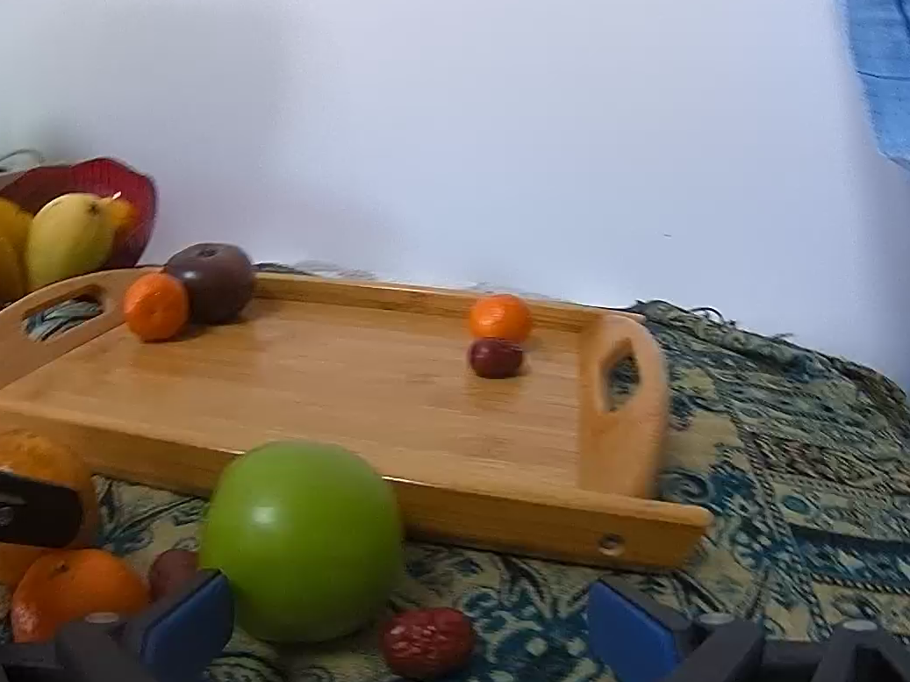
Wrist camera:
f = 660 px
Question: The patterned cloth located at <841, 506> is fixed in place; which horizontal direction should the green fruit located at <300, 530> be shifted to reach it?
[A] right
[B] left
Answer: A

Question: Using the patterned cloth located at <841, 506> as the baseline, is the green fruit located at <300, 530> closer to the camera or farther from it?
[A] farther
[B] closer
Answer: B

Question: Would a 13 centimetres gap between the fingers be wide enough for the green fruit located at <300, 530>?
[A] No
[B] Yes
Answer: B

